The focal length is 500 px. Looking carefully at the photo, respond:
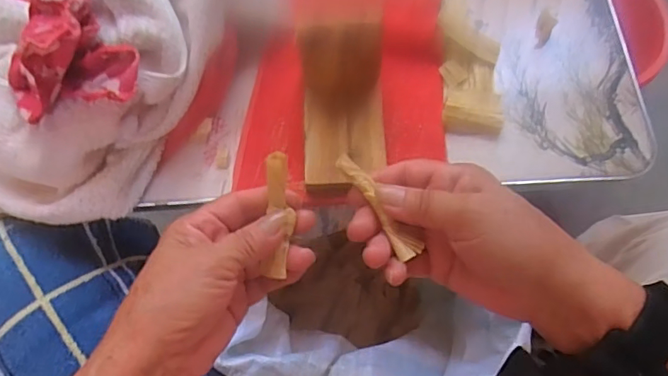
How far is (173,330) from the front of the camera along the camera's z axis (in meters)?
0.251

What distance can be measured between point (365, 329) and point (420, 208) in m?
0.378

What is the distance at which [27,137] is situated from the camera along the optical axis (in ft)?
1.139

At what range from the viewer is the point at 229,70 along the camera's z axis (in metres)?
0.403

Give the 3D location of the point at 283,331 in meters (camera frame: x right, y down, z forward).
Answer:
(-0.047, 0.133, 0.463)

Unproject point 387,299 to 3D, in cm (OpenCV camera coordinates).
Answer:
(6.8, 14.1, 63.2)

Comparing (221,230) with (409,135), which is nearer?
(221,230)

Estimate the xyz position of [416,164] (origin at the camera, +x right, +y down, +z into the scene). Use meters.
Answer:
(0.051, -0.014, 0.304)

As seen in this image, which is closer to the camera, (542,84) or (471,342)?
(542,84)

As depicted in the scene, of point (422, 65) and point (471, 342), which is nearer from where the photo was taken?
point (422, 65)

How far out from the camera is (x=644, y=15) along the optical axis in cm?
69.2

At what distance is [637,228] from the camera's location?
0.475m

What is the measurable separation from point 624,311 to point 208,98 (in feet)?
1.030

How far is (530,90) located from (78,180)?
353mm

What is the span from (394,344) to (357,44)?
10.60 inches

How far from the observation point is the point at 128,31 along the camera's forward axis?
36.4 centimetres

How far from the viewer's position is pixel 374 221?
293 millimetres

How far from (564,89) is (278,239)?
268 mm

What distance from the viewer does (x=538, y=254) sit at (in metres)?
0.250

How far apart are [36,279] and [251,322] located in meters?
0.168

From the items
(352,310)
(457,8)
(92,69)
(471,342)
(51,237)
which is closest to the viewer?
(92,69)

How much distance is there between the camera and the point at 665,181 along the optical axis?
0.889m

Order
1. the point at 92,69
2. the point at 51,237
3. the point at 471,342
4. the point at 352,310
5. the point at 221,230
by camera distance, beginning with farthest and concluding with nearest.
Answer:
the point at 352,310 → the point at 471,342 → the point at 51,237 → the point at 92,69 → the point at 221,230
